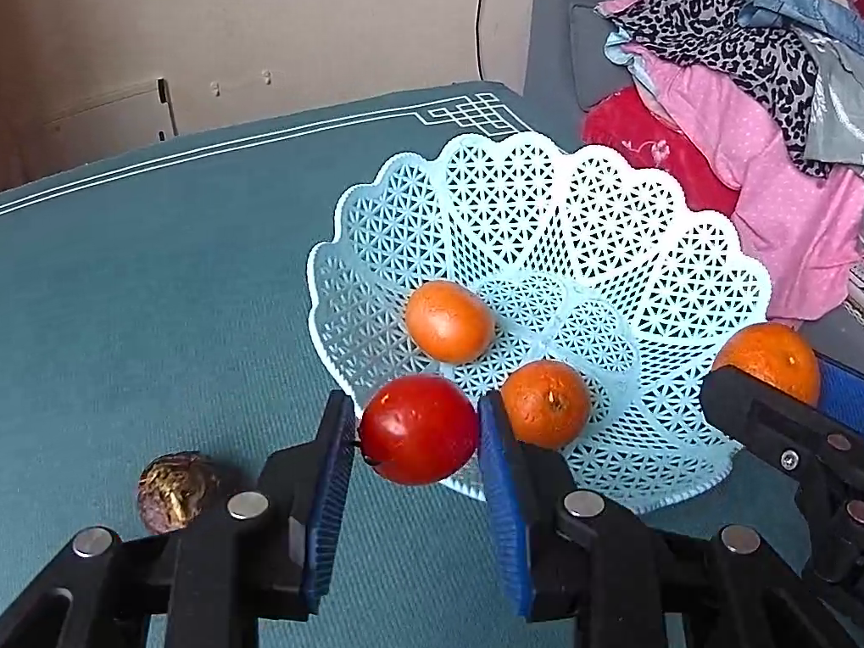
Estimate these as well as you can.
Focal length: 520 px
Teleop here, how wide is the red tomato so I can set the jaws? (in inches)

1.0 inches.

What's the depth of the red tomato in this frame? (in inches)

4.4 inches.

